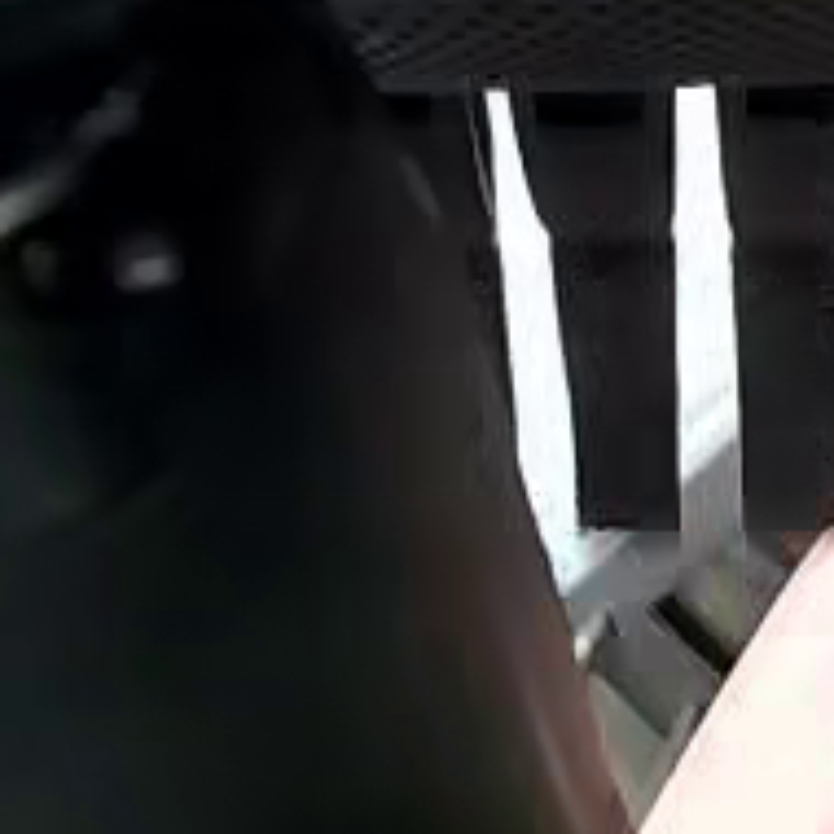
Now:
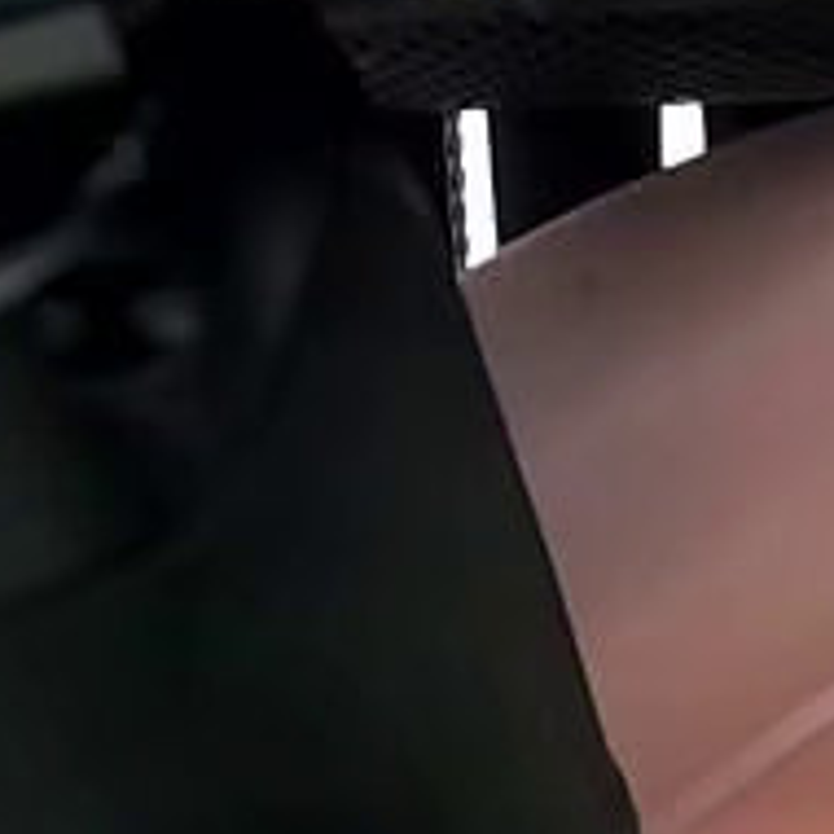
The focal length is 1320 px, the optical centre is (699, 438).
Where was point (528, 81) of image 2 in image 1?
on the gripper
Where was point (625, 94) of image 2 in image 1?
on the gripper
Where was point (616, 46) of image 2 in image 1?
on the gripper
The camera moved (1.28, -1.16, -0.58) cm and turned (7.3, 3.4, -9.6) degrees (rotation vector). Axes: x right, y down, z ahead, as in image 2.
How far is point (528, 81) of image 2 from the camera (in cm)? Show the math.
Same point in image 1: it moves with the camera, so can't triangulate
Estimated depth ~ 8.1 cm
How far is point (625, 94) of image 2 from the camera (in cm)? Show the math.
Same point in image 1: it moves with the camera, so can't triangulate
Estimated depth ~ 8.5 cm
